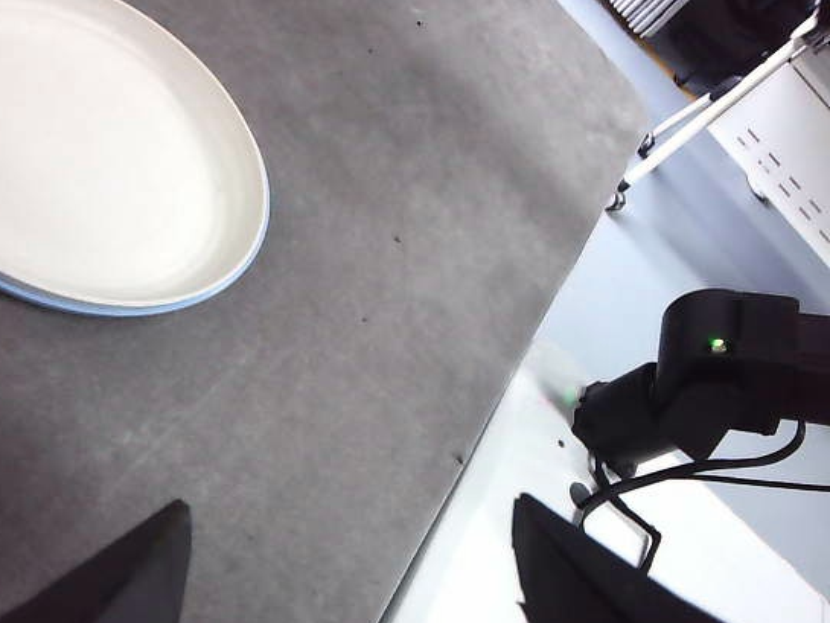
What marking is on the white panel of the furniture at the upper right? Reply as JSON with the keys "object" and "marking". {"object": "white furniture panel", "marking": "rows of short dark dashes or slots"}
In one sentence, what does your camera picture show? It shows a plate on a grey surface, with a black jointed device and cables to the right and dark gripper fingers at the bottom edge.
Is the point at (708, 389) positioned less than 60cm from the arm's fingertips? Return a boolean. true
Figure out the three-component gripper-frame offset to the white plate at (47, 145). I need it in cm. 16.0 to the left; 4.5 up; 27.0 forward
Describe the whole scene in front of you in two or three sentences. A mottled grey surface fills much of the view, with a white, blue-edged plate partly cut off at the upper left. On the right is a black jointed device with a small green light and dark cables, above a white surface. Beyond it are a pale blue-grey floor and white furniture with casters, and two dark gripper fingers show at the bottom.
From fingertips to the blue plate at (256, 247), what's the distance, in cm? 28.3
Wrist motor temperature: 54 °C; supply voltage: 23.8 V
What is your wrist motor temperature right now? 54 °C
